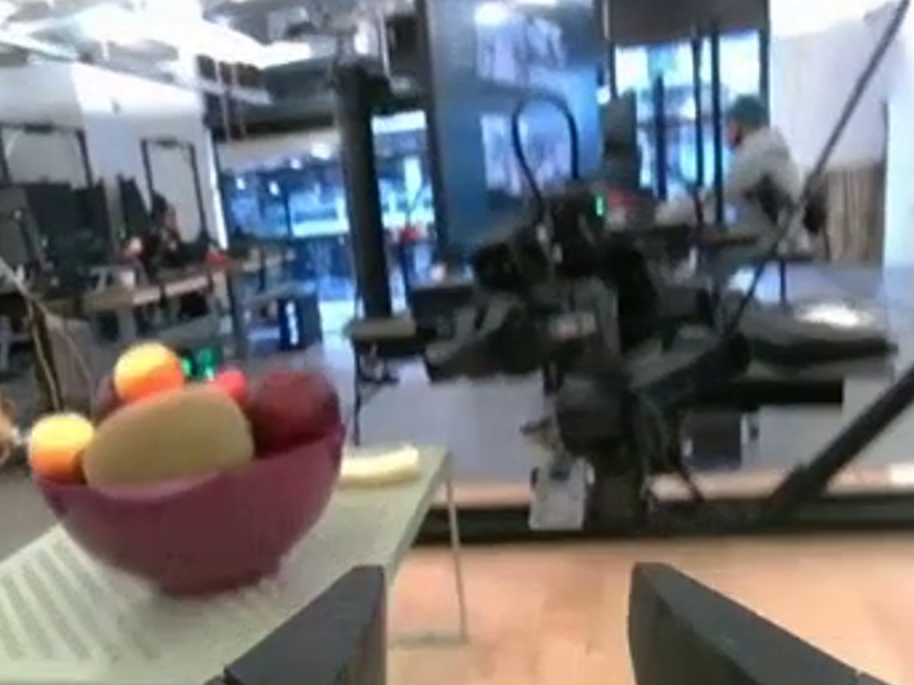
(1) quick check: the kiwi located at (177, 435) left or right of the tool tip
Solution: To bring the tool in line with the kiwi located at (177, 435), nudge it left.
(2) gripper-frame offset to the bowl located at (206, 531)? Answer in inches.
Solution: In the end effector's own frame, reaching the bowl located at (206, 531) takes a move of 4.0 in left, 4.1 in down and 9.1 in forward.
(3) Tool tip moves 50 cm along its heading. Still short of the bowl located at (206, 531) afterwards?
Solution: No
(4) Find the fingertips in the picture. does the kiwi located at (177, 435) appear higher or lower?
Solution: The kiwi located at (177, 435) is higher in the picture.
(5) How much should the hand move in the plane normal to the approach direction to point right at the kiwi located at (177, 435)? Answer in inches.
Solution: The in-plane displacement from the gripper axis to the kiwi located at (177, 435) amounts to 4.4 in left and 2.5 in down.
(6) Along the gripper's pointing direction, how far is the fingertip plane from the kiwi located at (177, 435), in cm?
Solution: The remaining forward travel before the fingers are even with the kiwi located at (177, 435) is 23.8 cm.
